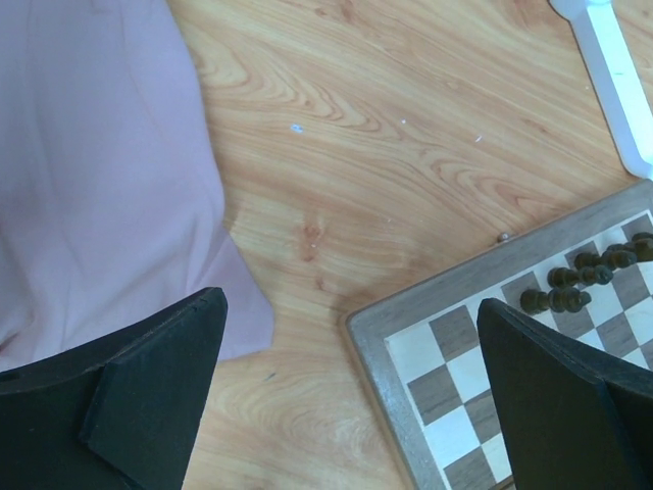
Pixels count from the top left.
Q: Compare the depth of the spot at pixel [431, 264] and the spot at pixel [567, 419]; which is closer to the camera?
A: the spot at pixel [567, 419]
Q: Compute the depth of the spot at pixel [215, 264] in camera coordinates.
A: 0.285 m
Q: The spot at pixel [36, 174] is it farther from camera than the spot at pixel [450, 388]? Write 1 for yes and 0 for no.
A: 0
